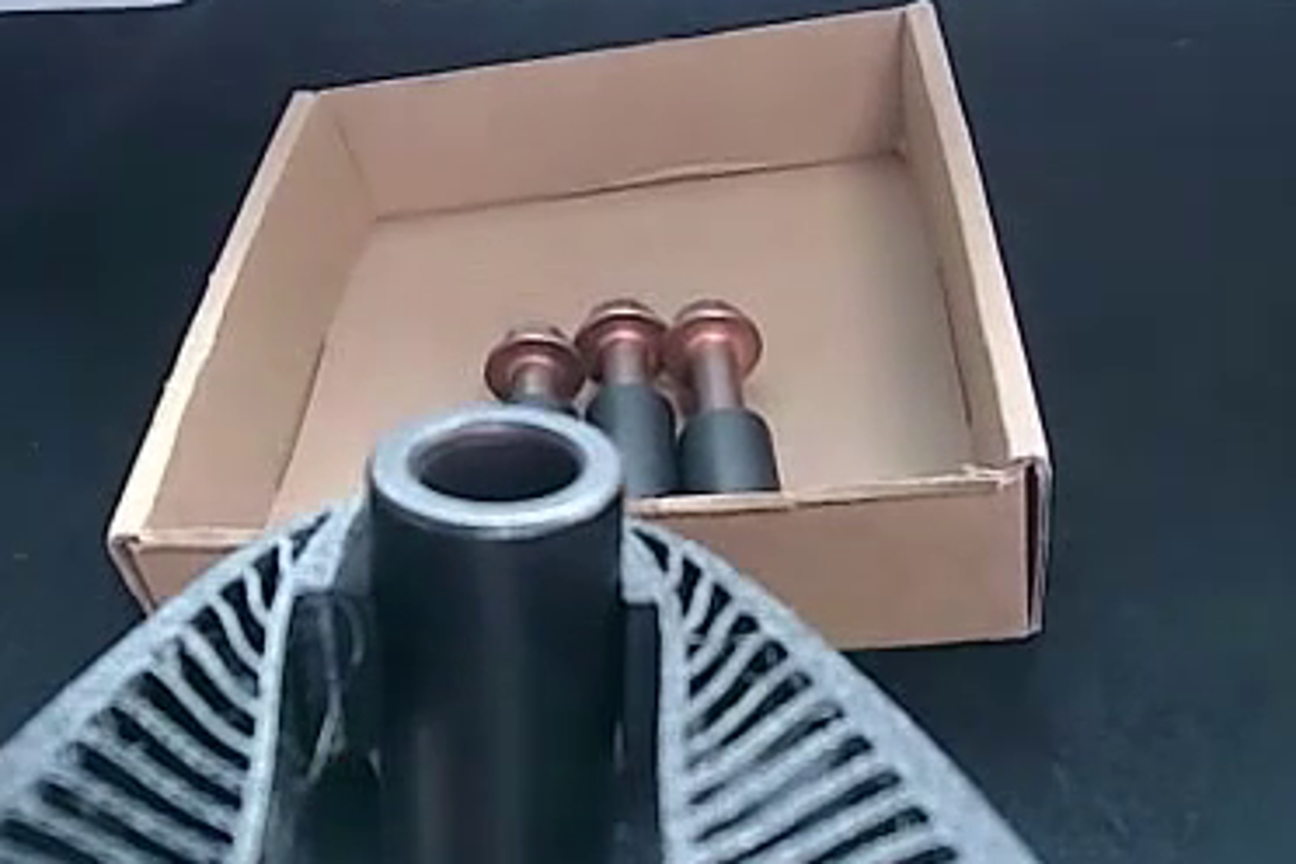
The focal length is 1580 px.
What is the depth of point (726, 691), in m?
0.111
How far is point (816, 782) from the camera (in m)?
0.101
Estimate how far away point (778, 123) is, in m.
0.377
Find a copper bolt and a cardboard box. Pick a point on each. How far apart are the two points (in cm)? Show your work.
Copper bolt: at (708, 350), depth ≈ 31.7 cm
Cardboard box: at (771, 168), depth ≈ 38.3 cm
Offset in the image plane ≈ 4.7 cm
Depth offset = 38.3 - 31.7 = 6.6 cm
Straight-line distance = √(offset in the image plane² + depth offset²) = √(4.7² + 6.6²) = 8.1 cm
